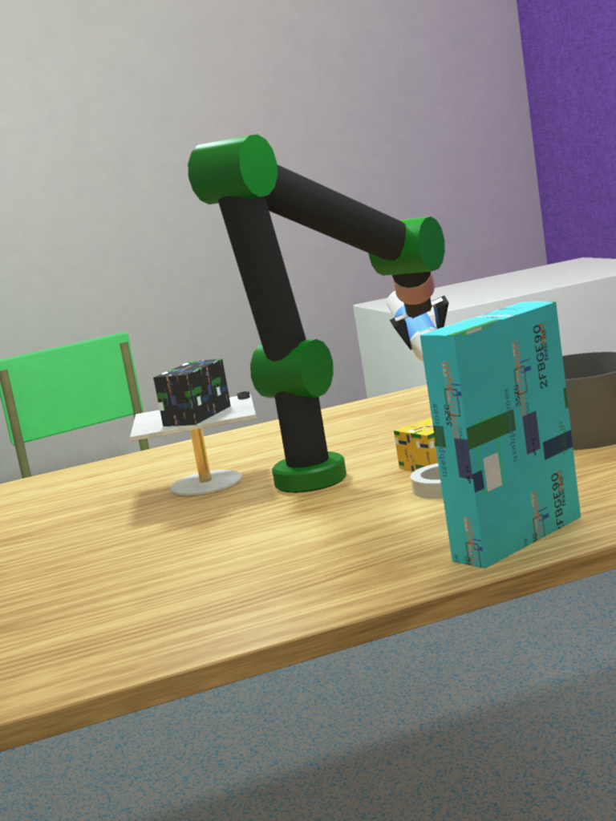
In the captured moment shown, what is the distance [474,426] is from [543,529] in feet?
0.629

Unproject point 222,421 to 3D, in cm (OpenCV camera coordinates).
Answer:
(-13.8, 1.8, 180.4)

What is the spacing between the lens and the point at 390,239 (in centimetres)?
183.5

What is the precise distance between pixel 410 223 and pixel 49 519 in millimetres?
781

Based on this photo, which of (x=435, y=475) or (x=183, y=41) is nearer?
(x=435, y=475)

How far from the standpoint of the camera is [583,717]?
243.1 cm

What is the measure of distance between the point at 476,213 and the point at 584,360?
10.472 feet

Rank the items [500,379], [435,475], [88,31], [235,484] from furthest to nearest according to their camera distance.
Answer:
[88,31]
[235,484]
[435,475]
[500,379]

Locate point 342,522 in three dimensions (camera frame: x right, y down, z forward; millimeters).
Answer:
(49, 160, 1598)

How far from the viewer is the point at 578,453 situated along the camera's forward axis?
1739 mm

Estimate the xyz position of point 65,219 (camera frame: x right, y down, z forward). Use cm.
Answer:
(-89.6, -70.7, 411.9)

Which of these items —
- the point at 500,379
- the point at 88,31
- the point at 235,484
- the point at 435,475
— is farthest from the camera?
the point at 88,31

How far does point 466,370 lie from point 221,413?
0.653 meters

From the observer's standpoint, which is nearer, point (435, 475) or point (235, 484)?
point (435, 475)

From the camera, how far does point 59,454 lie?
4.210 meters

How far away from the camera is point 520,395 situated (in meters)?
1.361

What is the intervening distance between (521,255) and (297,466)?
3582 mm

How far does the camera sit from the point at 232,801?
2332 millimetres

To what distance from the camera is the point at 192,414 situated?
179.6cm

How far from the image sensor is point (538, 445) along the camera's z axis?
139.0cm

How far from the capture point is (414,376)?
3.157 meters

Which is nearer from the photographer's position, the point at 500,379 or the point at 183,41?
the point at 500,379

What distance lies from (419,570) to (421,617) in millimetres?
102
